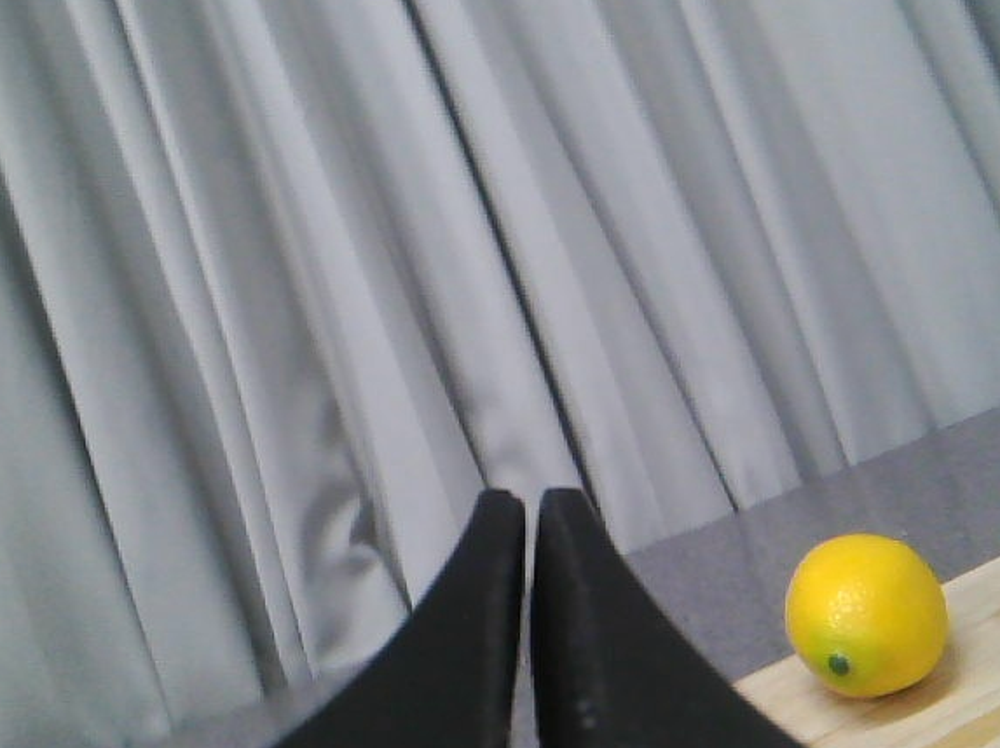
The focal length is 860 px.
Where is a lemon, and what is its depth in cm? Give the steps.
Location: (866, 600)
Edge pixels: (795, 649), (937, 578)
Apparent span = sqrt((937 - 795)**2 + (649 - 578)**2) = 159 px
Actual span ~ 6.9 cm
Depth = focal length * actual span / apparent span = 860 * 6.9 / 159 = 37.3 cm
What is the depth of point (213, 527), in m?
0.715
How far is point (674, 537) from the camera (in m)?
0.764
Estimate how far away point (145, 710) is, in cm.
69.0
